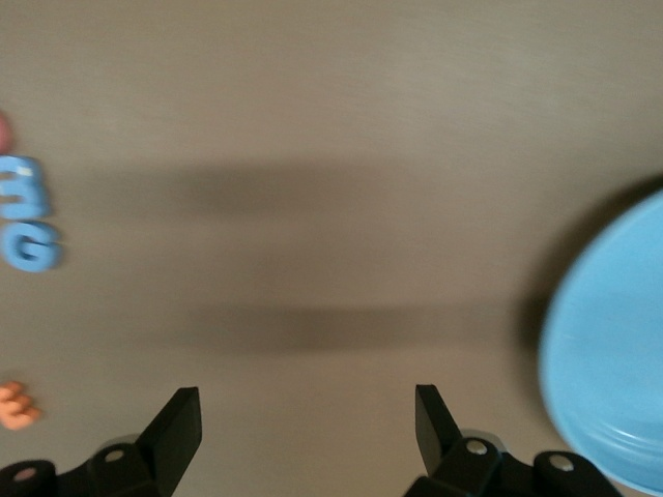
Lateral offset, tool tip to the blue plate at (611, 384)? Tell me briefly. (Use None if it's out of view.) Approximately 180 mm to the right.
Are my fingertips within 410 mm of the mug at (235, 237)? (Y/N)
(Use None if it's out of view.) None
